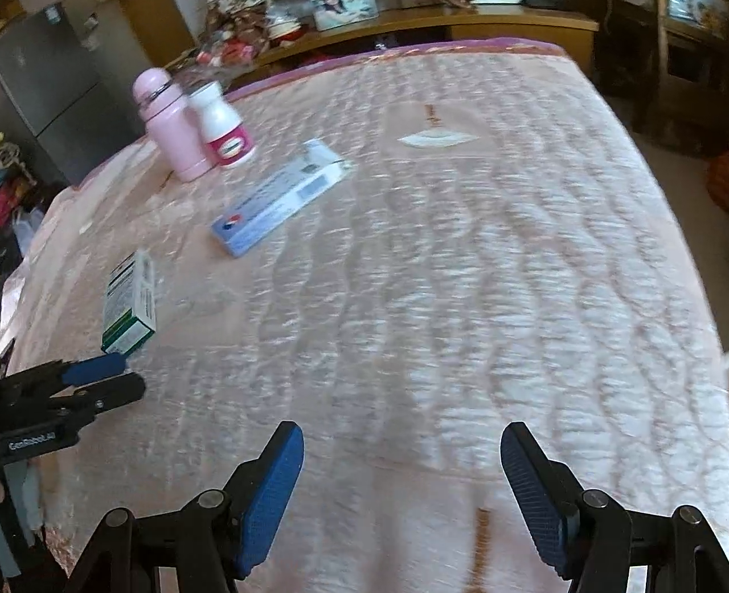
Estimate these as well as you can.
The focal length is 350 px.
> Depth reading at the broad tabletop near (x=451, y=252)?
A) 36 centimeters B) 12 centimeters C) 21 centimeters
C
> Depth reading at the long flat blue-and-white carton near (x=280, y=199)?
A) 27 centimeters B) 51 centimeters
A
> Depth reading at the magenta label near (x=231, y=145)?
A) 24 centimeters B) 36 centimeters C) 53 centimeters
B
